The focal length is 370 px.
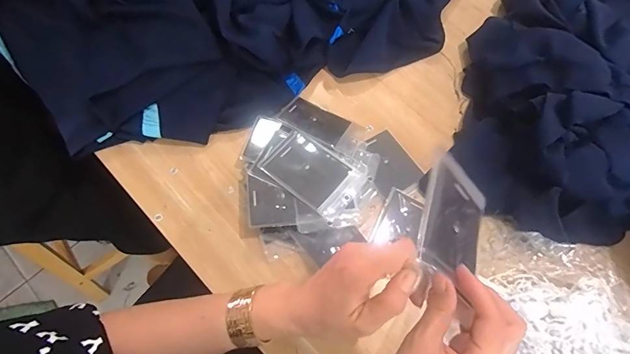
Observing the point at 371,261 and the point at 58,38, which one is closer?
the point at 371,261

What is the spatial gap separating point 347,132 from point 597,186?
0.351 m

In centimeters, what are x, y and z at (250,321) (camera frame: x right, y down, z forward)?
(-5.5, 12.1, 31.5)

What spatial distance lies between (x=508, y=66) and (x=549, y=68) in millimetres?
58

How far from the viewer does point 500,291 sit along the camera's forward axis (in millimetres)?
511

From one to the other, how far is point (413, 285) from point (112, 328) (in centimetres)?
25.5

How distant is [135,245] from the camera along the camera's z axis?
753 millimetres

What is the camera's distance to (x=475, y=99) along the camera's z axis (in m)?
0.621

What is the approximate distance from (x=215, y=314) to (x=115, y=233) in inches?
19.50

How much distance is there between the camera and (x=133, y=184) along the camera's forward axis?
0.556 meters

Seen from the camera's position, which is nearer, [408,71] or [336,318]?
[336,318]

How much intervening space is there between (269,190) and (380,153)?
19.0cm

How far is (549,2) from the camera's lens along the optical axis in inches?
24.23

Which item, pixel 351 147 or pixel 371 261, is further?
pixel 351 147

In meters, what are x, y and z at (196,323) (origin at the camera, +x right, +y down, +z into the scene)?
(-0.102, 0.126, 0.323)

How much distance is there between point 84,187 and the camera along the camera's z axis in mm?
646

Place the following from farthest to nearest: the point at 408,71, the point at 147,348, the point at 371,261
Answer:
the point at 408,71 → the point at 147,348 → the point at 371,261

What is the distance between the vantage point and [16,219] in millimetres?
606

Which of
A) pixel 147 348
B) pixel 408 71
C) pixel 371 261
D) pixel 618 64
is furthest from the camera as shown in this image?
pixel 408 71

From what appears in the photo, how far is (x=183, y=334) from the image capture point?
1.055 ft

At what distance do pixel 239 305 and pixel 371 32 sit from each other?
0.502 m

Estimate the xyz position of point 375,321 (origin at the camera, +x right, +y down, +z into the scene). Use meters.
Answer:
(0.044, 0.105, 0.272)

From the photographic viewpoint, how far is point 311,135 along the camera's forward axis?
0.570m
